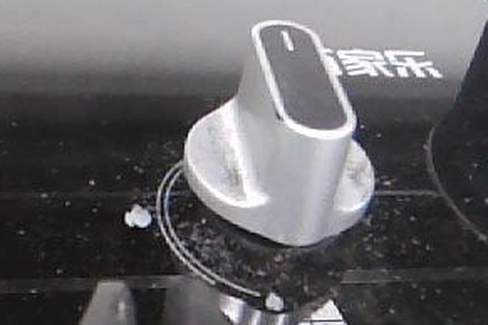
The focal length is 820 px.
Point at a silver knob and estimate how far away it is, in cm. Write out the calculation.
Position in the image: (277, 143)
Endpoints: (242, 228), (337, 71)
Size in the image = √((337 − 242)² + (228 − 71)²) = 184 px
True size ≈ 3.9 cm
Depth = focal length × true size ÷ size in the image = 820 × 3.9 ÷ 184 = 17.4 cm
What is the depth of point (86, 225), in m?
0.187
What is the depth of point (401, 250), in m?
0.192
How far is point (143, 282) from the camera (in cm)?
17.5
